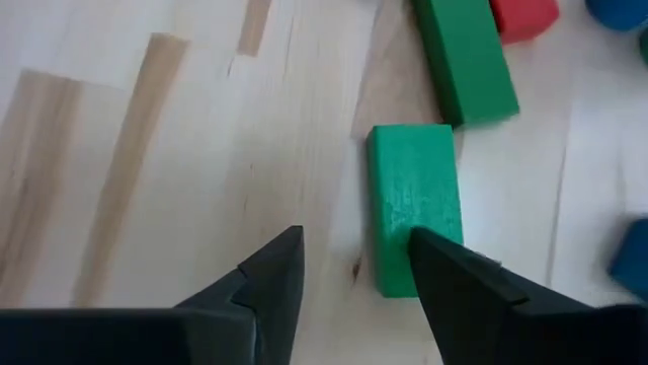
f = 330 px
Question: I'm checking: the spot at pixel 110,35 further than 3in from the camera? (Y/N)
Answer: Y

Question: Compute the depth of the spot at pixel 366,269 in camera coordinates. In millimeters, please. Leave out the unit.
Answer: 124

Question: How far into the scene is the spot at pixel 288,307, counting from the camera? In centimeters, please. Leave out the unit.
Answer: 8.2

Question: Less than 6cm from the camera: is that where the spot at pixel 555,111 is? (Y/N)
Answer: N

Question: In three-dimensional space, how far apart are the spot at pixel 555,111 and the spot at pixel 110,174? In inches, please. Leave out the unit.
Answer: 7.1

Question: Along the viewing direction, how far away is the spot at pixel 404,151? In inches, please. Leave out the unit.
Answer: 4.6

